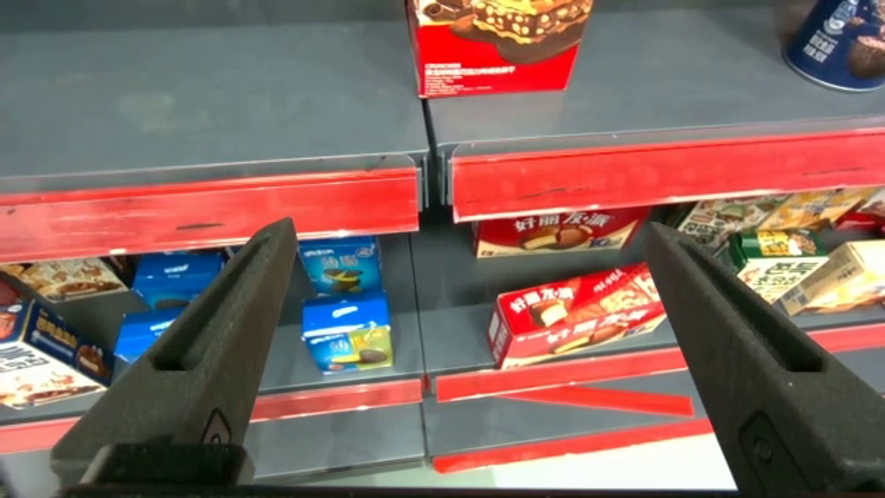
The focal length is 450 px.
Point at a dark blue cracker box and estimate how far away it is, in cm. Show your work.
Position in the image: (346, 324)
Endpoints: (303, 337), (390, 329)
Apparent size = sqrt((390 - 303)^2 + (337 - 329)^2) = 87 px
True size ≈ 10.1 cm
Depth = focal length * true size / apparent size = 450 * 10.1 / 87 = 52.2 cm
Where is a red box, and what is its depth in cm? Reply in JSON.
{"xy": [563, 317], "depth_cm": 57.2}
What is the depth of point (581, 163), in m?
0.279
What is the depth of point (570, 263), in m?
0.744
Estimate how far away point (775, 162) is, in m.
0.295
